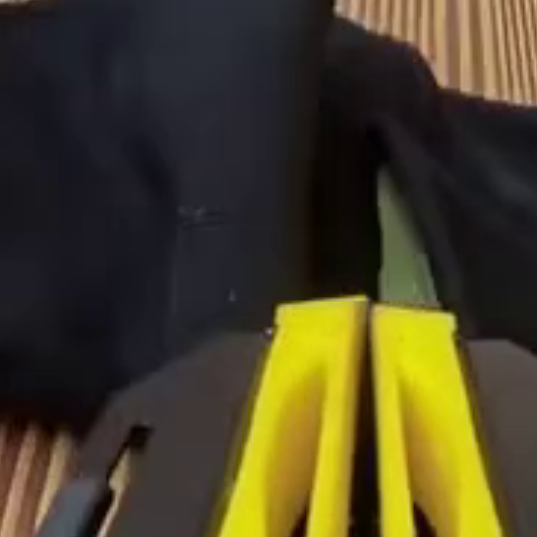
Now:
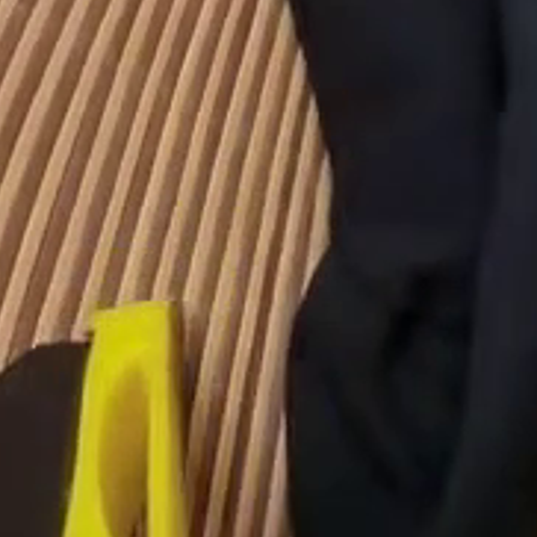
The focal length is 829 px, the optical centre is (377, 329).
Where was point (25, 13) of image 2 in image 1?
out of view
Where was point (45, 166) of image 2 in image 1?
out of view
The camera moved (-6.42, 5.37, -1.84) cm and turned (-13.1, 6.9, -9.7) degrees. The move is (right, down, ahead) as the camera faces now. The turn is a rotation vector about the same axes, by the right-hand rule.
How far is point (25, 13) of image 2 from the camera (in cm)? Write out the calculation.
In image 1: out of view, so can't triangulate
Estimated depth: about 18.2 cm
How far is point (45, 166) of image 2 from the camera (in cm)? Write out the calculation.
In image 1: out of view, so can't triangulate
Estimated depth: about 18.1 cm
